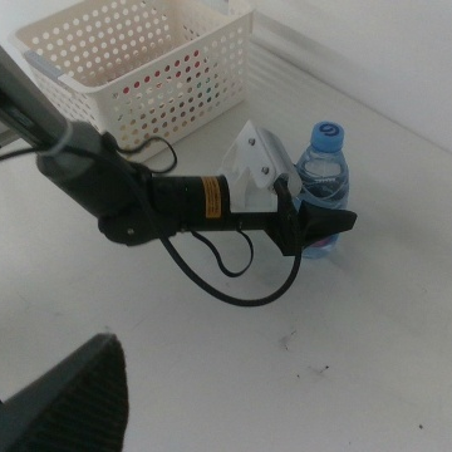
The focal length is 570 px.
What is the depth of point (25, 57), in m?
0.662
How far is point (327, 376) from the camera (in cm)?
57.2
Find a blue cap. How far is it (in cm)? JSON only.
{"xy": [327, 132], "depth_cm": 55.3}
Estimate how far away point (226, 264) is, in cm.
65.9
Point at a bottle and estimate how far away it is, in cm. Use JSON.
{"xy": [322, 165], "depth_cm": 56.5}
